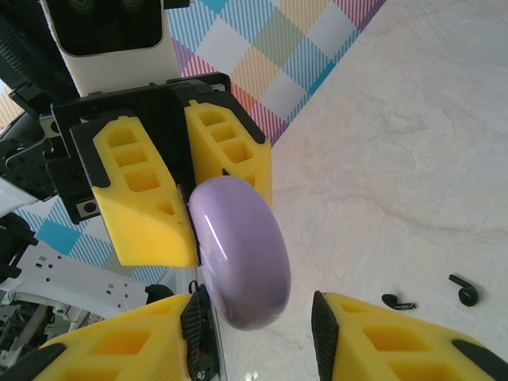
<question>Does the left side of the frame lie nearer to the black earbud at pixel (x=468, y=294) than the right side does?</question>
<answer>no</answer>
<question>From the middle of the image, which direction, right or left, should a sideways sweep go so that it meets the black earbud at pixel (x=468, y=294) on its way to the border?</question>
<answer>right</answer>
